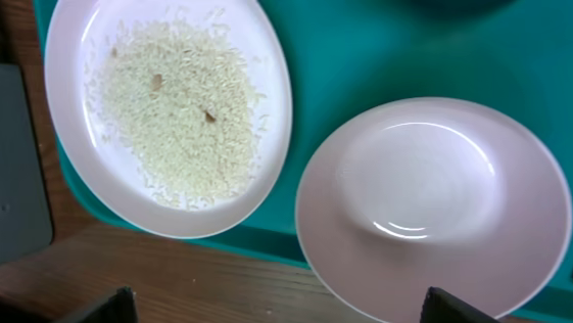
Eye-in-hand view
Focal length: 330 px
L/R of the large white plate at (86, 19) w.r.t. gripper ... Left
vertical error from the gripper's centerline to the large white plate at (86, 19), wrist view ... 7.9 centimetres up
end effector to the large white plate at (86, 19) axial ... 17.3 centimetres
